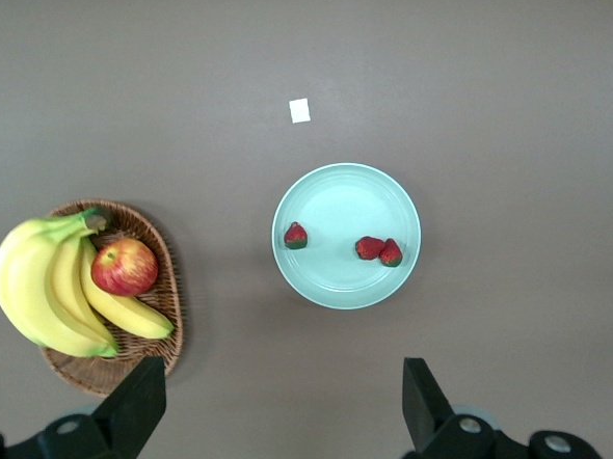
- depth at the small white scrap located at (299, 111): 53.9 cm.
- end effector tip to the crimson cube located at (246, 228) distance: Not in view.
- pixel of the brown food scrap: No brown food scrap visible.
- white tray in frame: No.
